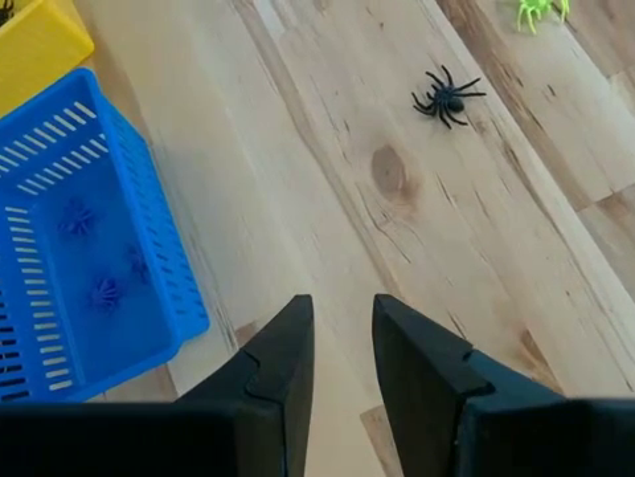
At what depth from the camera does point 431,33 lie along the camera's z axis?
23.1 centimetres

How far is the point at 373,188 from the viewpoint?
0.737ft

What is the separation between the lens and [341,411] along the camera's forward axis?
0.689 feet

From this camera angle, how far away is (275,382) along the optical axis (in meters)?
0.063

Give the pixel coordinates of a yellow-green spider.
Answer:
(537,12)

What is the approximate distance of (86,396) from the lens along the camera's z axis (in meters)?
0.181

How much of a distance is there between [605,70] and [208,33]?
22.0 centimetres

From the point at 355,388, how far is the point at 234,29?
22.0 cm

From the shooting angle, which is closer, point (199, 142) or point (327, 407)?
point (327, 407)

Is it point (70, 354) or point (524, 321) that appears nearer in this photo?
point (524, 321)

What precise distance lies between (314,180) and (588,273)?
0.137 m

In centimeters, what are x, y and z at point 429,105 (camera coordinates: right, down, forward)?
(5.8, -6.9, 22.4)

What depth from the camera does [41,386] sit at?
224mm

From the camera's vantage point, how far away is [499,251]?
0.205 metres

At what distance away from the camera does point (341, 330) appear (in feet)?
0.710

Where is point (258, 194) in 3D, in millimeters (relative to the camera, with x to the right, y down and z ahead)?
(-33, -25, 240)

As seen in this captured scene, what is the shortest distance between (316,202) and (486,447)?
185 millimetres
